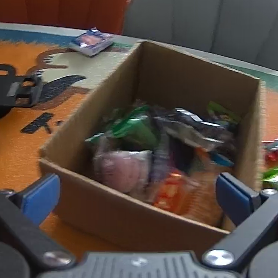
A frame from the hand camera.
Please report the distance between the lens and the grey chair at pixel 216,7. (Unit: centimetres) Answer in a sentence.
The camera is separated from the grey chair at pixel 216,7 by 62.8 centimeters.

I need to know which of the spot at pixel 212,210 and the blue snack packet at pixel 91,41 is farther from the camera. Answer in a sentence.
Measured from the camera, the farther of the spot at pixel 212,210 and the blue snack packet at pixel 91,41 is the blue snack packet at pixel 91,41.

Range to the spot at pixel 231,252 (centimetres)? Answer in a sentence.
From the lens, the spot at pixel 231,252 is about 6.7 centimeters away.

Please tell me the depth of the green snack at pixel 277,179 as seen from the camera. (Unit: centimetres) Answer in a sentence.
Along the camera's viewing axis, the green snack at pixel 277,179 is 29.3 centimeters out.

Tell me how far it is between the grey chair at pixel 216,7 and the blue snack packet at pixel 91,41. (Unit: centimetres) Answer in a sentence.
The Euclidean distance from the grey chair at pixel 216,7 to the blue snack packet at pixel 91,41 measures 36.2 centimeters.

How far into the scene is the spot at pixel 263,5, counting from the camera (centimetres)? Answer in a sentence.
The range from the camera to the spot at pixel 263,5 is 59.1 centimeters.

